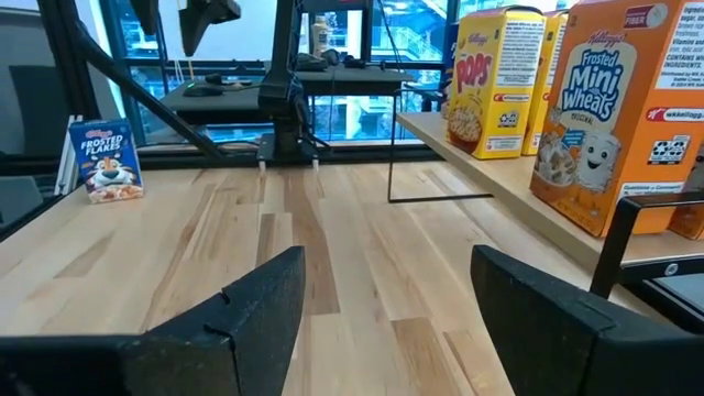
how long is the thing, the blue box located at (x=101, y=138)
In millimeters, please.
123
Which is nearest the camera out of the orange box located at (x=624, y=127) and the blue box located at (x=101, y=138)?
orange box
